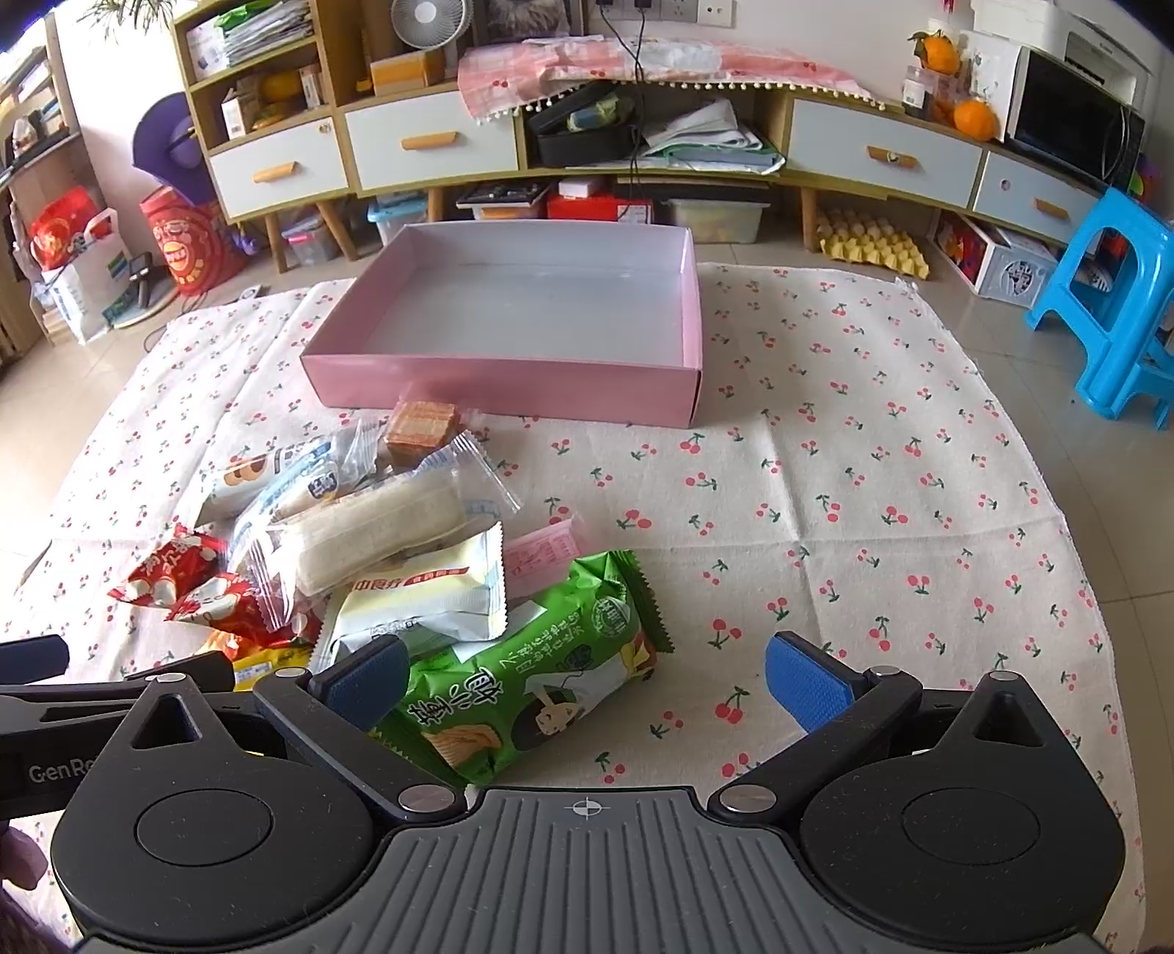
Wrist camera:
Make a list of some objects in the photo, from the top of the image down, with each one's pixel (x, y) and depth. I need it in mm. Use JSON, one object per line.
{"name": "orange pumpkin", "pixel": [285, 86], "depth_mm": 858}
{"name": "orange pumpkin", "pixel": [974, 118], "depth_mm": 719}
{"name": "yellow egg tray", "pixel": [843, 235], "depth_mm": 1090}
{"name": "pink cardboard box", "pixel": [588, 321], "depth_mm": 391}
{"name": "brown wrapped snack", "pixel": [414, 430], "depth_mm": 296}
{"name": "pink snack packet", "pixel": [538, 561], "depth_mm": 241}
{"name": "red candy wrapper", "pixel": [183, 563], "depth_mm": 246}
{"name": "red candy wrapper", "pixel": [228, 602], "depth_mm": 198}
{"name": "green snack package", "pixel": [467, 712], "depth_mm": 177}

